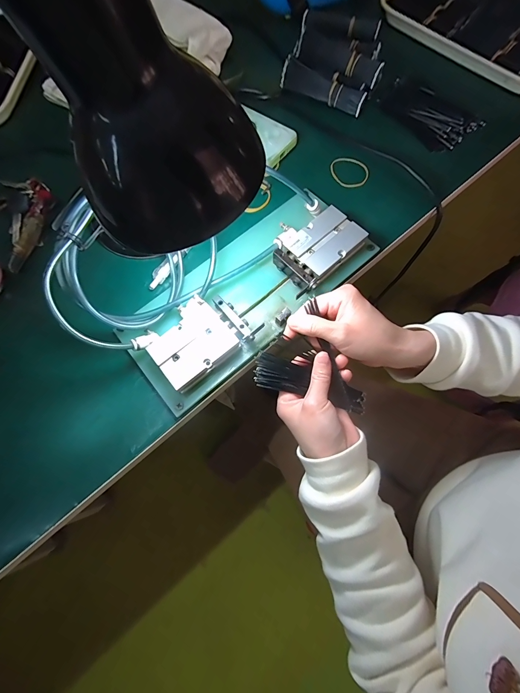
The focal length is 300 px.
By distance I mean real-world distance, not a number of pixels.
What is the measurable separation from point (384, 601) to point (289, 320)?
10.14 inches

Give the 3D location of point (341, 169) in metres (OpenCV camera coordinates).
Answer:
(0.104, -0.226, 0.378)

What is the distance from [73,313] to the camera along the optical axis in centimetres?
28.5

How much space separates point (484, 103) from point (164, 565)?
119.4cm

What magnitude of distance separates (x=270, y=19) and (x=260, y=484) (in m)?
1.08

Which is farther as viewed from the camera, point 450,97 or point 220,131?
point 450,97

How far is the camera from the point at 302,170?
1.252 feet

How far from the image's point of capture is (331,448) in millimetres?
264

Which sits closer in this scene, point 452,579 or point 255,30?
point 452,579

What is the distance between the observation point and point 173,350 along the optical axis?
0.933 feet

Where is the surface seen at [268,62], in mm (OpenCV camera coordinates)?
(14, -439, 457)

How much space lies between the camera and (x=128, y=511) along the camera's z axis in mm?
813

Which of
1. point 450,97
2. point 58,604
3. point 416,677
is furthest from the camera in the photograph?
point 58,604

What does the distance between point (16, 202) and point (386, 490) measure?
2.214 ft

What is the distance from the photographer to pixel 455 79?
0.45 meters

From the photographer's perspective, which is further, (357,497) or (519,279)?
(519,279)

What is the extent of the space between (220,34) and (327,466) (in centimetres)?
59.0

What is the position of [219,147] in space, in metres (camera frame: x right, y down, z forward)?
(-0.023, -0.112, 0.167)

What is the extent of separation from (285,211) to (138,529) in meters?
0.88

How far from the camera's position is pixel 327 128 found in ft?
1.33

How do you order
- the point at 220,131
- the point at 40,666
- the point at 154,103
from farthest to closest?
the point at 40,666, the point at 220,131, the point at 154,103

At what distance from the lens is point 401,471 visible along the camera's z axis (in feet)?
1.65

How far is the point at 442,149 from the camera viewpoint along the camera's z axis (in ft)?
1.23
